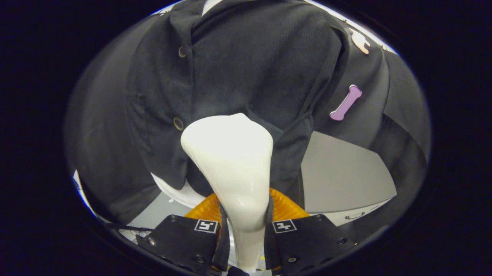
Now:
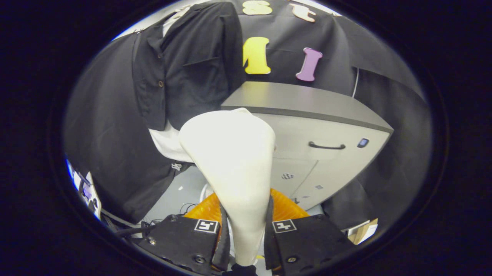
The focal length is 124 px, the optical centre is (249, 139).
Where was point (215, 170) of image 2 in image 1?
moved
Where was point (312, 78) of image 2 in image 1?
[341, 118]
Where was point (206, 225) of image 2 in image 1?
on the gripper
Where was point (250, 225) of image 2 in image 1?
moved
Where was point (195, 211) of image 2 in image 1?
on the gripper
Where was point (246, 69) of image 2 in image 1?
hidden
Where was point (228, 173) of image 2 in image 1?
moved
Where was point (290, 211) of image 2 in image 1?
on the gripper
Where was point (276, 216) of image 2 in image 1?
on the gripper
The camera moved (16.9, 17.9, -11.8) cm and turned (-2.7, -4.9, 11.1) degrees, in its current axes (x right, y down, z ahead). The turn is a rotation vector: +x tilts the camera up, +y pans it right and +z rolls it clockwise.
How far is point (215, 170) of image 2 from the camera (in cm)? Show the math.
Match in image 1: it moved, so can't triangulate
Depth by eye ≈ 11.0 cm
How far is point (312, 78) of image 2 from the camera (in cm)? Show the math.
Match in image 1: (341, 118)
Lens distortion: too large to triangulate
Depth by eye ≈ 65.3 cm
